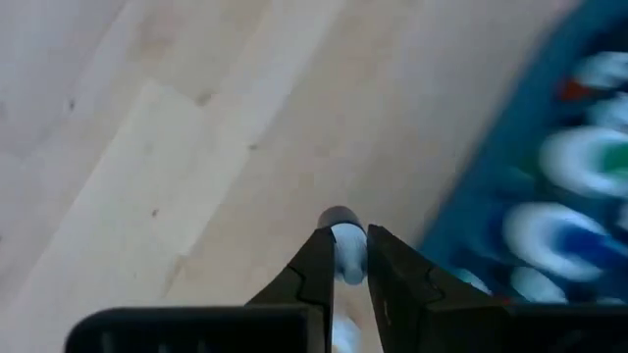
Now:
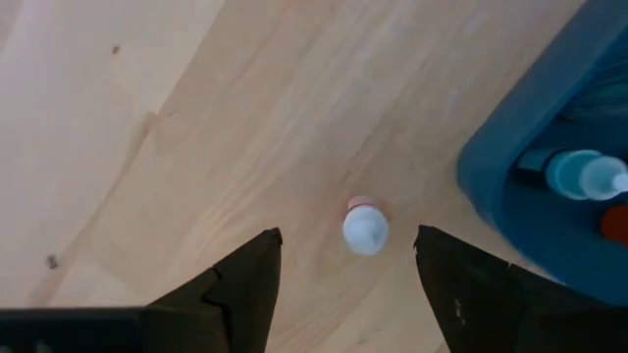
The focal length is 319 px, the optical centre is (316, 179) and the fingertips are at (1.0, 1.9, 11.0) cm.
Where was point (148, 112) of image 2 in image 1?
[179, 254]
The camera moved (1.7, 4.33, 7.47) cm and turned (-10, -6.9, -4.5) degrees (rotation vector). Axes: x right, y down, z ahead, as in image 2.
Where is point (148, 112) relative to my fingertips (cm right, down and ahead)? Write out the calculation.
In image 1: (179, 254)
Lens distortion: small
With the camera's turn undone = (179, 254) rotated by (10, 6.9, 4.5) degrees = (222, 186)
Parallax in x = 222 - 148 = 74 px
Pixels from centre = 222 - 316 = -94 px
Depth = (focal length * move right - pixels from centre * move ahead) / parallax = (319 * 1.7 - (-94) * 7.47) / 74 = (542.3 - (-702.18)) / 74 = 1244.48 / 74 = 16.8 cm
Right of the camera = (x - centre x) * depth / focal length = (148 - 316) * 16.8 / 319 = -8.8 cm
Down from the camera = (y - centre y) * depth / focal length = (112 - 179) * 16.8 / 319 = -3.5 cm
Offset = (right, down, depth) - fingertips = (-8.8, -3.5, 16.8) - (1.0, 1.9, 11.0) = (-9.8, -5.4, 5.8) cm
Would closing now pinch that exact spot? no
